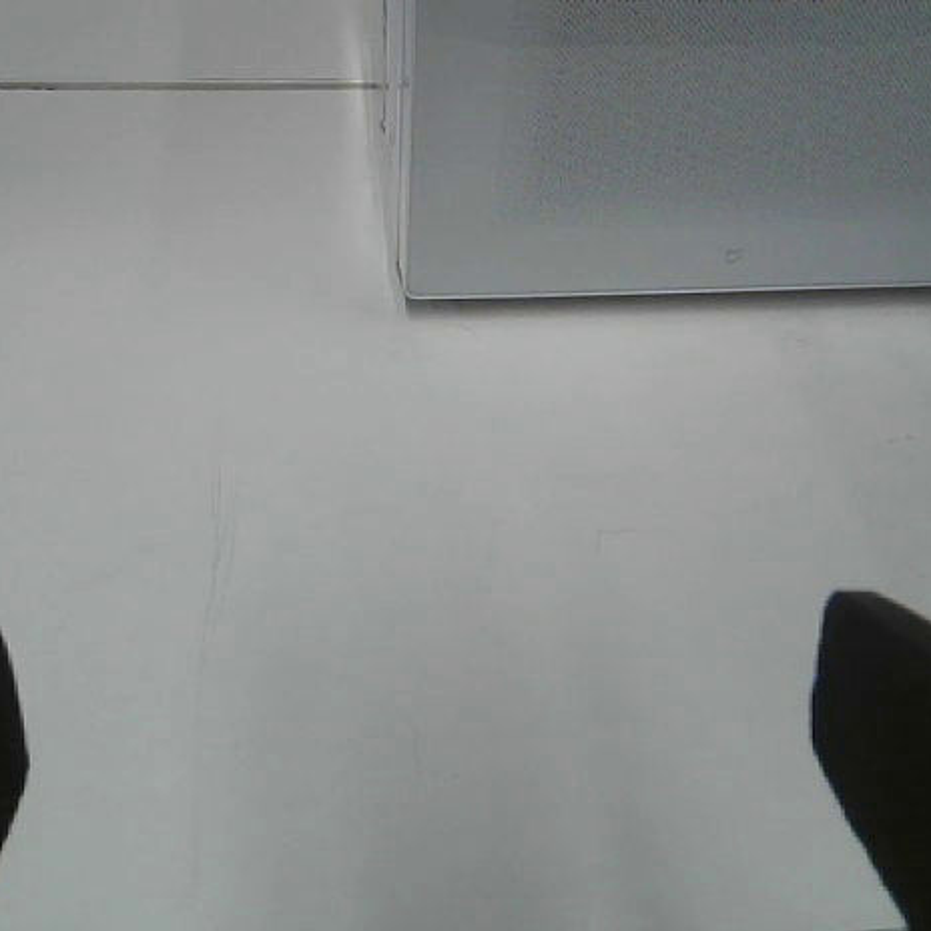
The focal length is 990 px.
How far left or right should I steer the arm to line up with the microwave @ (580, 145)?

right: 7.9 cm

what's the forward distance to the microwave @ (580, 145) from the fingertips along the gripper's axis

37.8 cm

